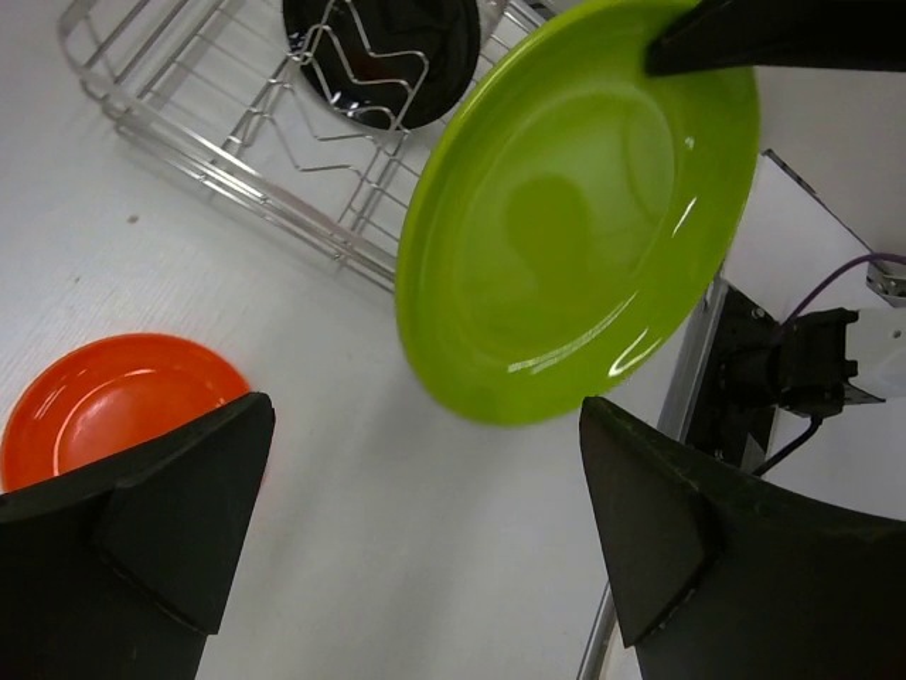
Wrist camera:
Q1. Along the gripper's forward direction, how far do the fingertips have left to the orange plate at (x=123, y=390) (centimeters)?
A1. 12.2cm

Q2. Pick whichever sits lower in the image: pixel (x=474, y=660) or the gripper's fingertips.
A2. pixel (x=474, y=660)

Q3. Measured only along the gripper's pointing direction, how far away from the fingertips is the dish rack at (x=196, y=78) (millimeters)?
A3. 341mm

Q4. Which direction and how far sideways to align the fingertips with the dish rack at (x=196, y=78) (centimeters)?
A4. 18.6cm to the left

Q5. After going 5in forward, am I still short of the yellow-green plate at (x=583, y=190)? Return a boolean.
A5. false

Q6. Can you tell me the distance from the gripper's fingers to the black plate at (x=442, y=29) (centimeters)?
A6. 34.4cm

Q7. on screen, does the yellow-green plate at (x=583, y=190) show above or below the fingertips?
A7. above

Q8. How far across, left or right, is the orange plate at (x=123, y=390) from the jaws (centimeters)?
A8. 20.3cm to the left

